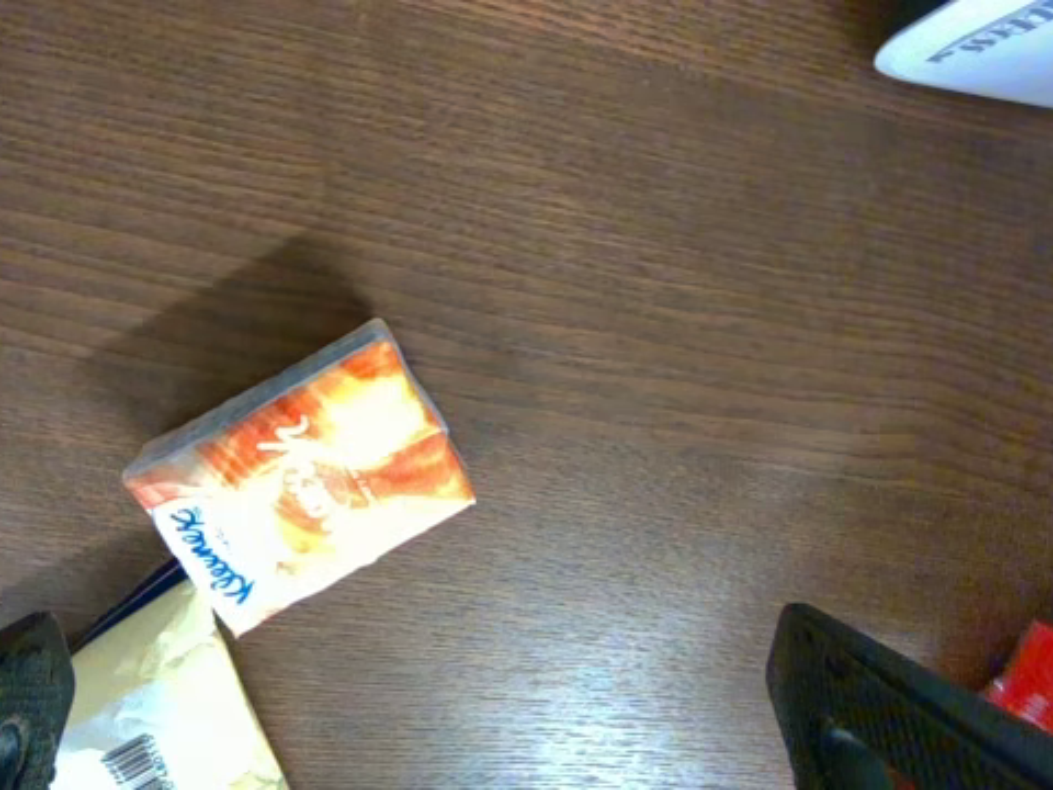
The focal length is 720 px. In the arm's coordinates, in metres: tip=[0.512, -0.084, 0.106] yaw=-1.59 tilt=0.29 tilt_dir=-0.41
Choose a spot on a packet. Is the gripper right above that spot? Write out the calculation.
Packet: pixel (308, 475)
Going straight down, the gripper lands at: (383, 470)
Error right in the picture ≈ -0.018 m
Error up in the picture ≈ 0.000 m
Picture right, in the arm's axes = (cos(yaw), sin(yaw)) = (cos(-1.59), sin(-1.59)) = (-0.019, -1.000)
Picture up, in the arm's axes = (-sin(yaw), cos(yaw)) = (1.000, -0.019)
Move = error right × picture right + error up × picture up = -0.018 × (-0.019, -1.000) + 0.000 × (1.000, -0.019) = (0.000, 0.018) m
Goal = tip + move = (0.512, -0.084) + (0.000, 0.018) = (0.512, -0.066) m
Distance to move = √(0.000² + 0.018²) = 0.018 m
Lined up (within 0.02 m)? 0.018 < 0.02, so yes
